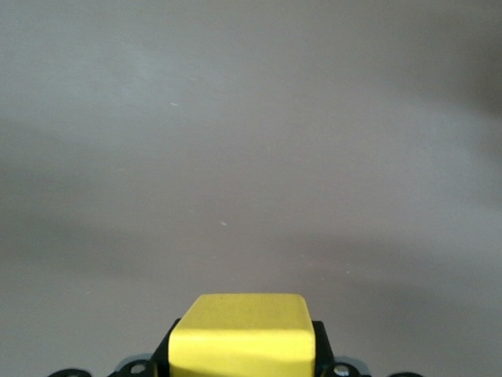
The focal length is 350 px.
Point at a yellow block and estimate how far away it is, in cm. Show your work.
Pixel: (241, 348)
Edge pixels: (169, 360), (314, 360)
Size in pixels = 314 - 169 = 145 px
Real size ≈ 4.8 cm
Depth = focal length * real size / size in pixels = 350 * 4.8 / 145 = 11.6 cm
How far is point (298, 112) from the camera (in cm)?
38.8
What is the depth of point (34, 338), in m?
0.437
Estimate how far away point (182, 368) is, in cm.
11.6
